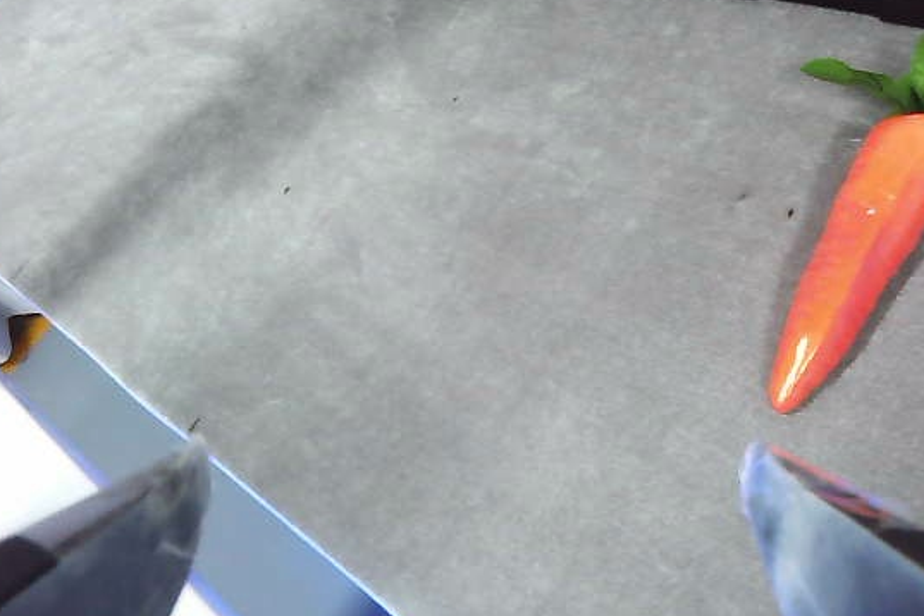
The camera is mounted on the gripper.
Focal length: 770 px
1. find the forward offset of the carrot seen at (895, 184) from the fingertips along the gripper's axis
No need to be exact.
Still 8 inches.
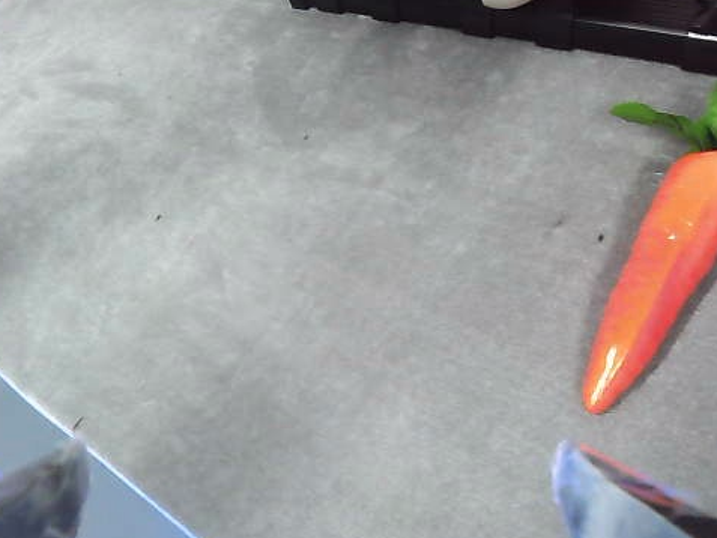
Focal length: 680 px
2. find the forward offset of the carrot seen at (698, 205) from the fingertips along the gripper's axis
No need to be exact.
Still 8 inches.
